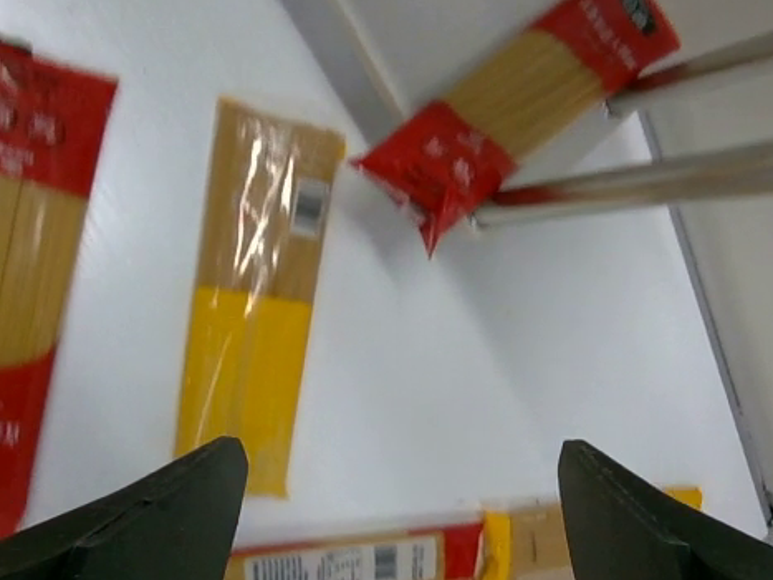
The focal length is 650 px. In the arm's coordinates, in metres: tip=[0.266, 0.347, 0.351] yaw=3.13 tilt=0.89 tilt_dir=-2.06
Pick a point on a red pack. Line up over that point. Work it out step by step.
Red pack: at (10, 143)
Spot straight below the gripper: (170, 346)
Error right in the image ~ -0.086 m
Error up in the image ~ 0.121 m
Image right, in the arm's axes = (cos(yaw), sin(yaw)) = (cos(3.13), sin(3.13)) = (-1.000, 0.012)
Image up, in the arm's axes = (-sin(yaw), cos(yaw)) = (-0.012, -1.000)
Move = error right * image right + error up * image up = -0.086 * (-1.000, 0.012) + 0.121 * (-0.012, -1.000) = (0.085, -0.122) m
New position = tip + move = (0.266, 0.347) + (0.085, -0.122) = (0.351, 0.225) m
Distance to move = sqrt(0.085**2 + (-0.122)**2) = 0.149 m
Lined up before the move (within 0.02 m)? 0.149 >= 0.02, so no
